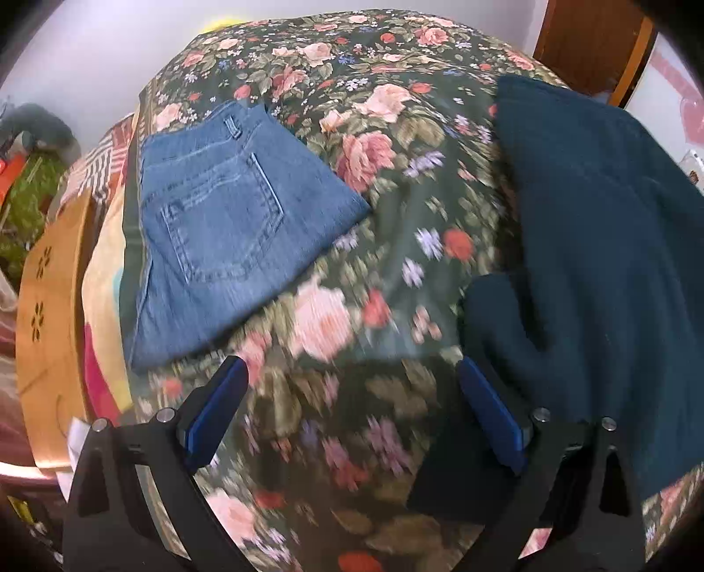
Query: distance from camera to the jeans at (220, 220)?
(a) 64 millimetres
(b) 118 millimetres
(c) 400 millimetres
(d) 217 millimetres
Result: (d) 217 millimetres
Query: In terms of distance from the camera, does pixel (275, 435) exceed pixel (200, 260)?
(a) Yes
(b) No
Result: (b) No
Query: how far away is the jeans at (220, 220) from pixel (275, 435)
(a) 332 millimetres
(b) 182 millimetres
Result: (b) 182 millimetres
